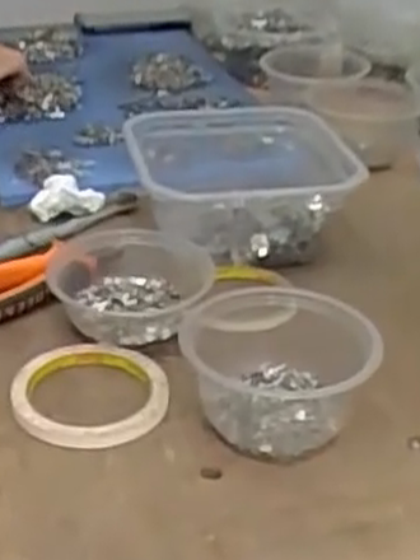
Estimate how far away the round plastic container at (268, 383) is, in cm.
59.9
